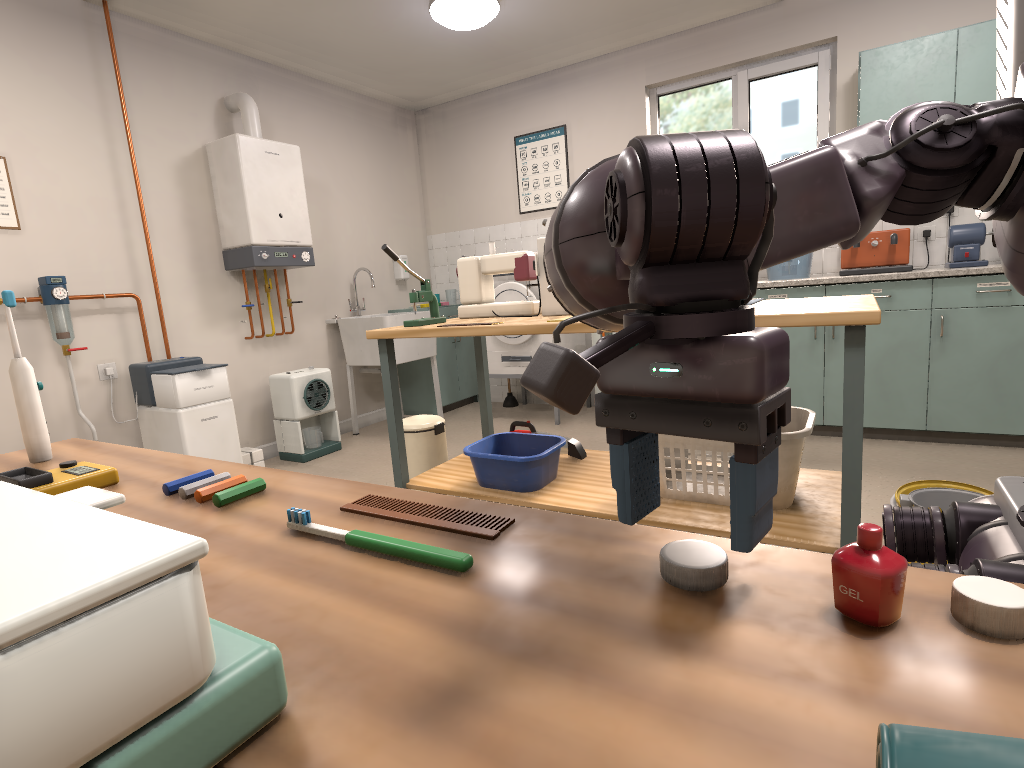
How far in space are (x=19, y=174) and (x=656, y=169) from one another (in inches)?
134.02

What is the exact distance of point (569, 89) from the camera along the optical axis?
4.14 m

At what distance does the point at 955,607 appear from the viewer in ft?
0.92

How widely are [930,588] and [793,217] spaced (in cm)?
41.8

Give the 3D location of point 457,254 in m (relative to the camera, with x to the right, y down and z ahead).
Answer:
(-0.474, -1.127, 4.916)

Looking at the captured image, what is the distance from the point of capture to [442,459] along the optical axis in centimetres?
277.2

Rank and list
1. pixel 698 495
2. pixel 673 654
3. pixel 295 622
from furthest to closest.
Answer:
pixel 698 495 > pixel 295 622 > pixel 673 654

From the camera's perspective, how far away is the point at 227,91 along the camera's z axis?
11.280ft

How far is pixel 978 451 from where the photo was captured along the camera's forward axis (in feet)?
9.21

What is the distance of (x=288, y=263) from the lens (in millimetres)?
3482

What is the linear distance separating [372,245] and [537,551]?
174.13 inches

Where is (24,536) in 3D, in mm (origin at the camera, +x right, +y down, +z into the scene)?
(-201, 63, 233)

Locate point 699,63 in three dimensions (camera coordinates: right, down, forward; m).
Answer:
(1.218, -2.082, 3.669)

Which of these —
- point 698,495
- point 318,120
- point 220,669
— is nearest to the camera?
point 220,669

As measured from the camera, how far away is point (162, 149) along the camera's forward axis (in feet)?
10.25

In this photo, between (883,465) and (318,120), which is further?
(318,120)

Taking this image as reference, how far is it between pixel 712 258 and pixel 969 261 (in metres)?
3.52

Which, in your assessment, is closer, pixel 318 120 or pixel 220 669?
pixel 220 669

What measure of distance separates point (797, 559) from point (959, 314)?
3.21 m

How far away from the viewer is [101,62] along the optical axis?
9.404 ft

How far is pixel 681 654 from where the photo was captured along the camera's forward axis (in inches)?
10.66

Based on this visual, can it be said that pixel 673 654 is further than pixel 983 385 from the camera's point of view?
No

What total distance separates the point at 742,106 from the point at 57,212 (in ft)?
12.83
